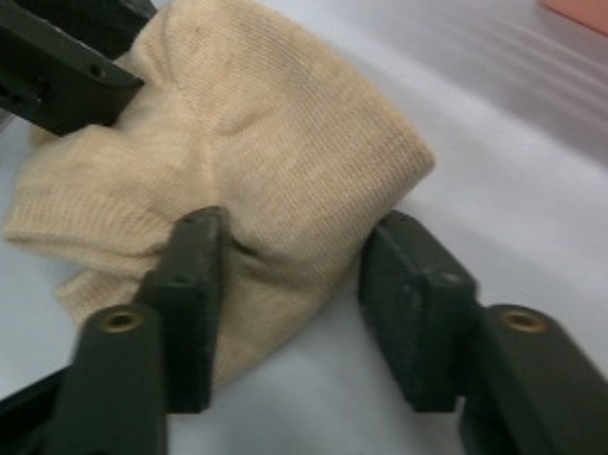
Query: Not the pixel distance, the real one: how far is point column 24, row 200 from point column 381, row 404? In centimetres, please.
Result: About 8.5 cm.
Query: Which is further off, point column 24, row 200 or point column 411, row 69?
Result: Point column 411, row 69.
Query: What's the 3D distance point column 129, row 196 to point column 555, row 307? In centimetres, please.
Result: About 9.2 cm.
